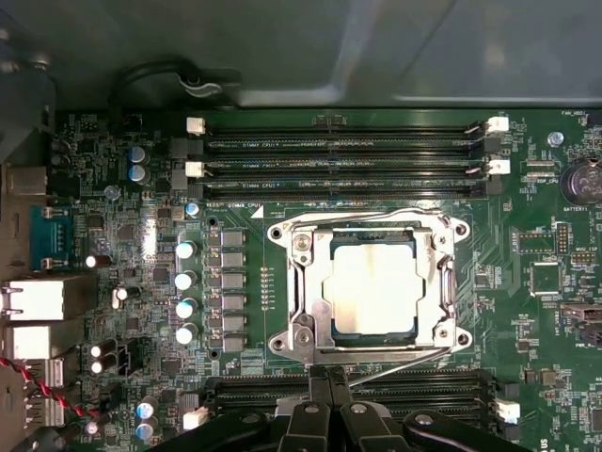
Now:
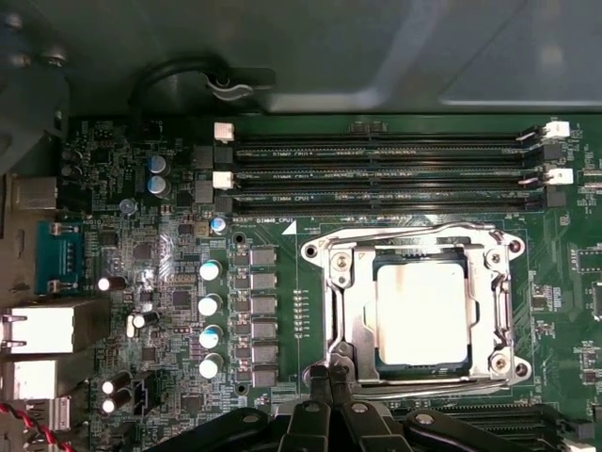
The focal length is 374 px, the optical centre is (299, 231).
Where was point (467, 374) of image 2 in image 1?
[413, 342]
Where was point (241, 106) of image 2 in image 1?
[215, 101]
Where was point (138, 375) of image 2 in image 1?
[123, 341]
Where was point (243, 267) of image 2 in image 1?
[215, 247]
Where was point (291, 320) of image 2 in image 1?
[258, 294]
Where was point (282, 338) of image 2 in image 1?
[250, 310]
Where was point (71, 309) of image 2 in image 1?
[60, 282]
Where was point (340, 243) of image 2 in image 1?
[302, 226]
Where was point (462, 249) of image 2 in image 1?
[411, 231]
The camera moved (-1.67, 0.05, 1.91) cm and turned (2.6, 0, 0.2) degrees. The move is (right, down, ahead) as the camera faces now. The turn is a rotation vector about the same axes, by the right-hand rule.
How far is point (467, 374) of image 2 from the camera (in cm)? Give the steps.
Same point in image 1: (413, 342)
Lens distortion: small
With the camera's turn undone = (413, 342) rotated by (-2.6, 0, -0.2) degrees = (415, 360)
Shift in x = 415 - 467 = -52 px
Pixels from centre = 415 - 299 = 116 px
Depth = (focal length · move right - pixels from centre · move ahead) / shift = (374 · (-1.67) - 116 · 1.91) / (-52) = (-624.58 - 221.56) / (-52) = -846.14 / (-52) = 16.3 cm
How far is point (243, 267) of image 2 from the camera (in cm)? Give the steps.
Same point in image 1: (215, 247)
Lens distortion: small
With the camera's turn undone = (215, 247) rotated by (-2.6, 0, -0.2) degrees = (215, 264)
Shift in x = 215 - 243 = -28 px
Pixels from centre = 215 - 299 = -84 px
Depth = (focal length · move right - pixels from centre · move ahead) / shift = (374 · (-1.67) - (-84) · 1.91) / (-28) = (-624.58 - (-160.44)) / (-28) = -464.14 / (-28) = 16.6 cm
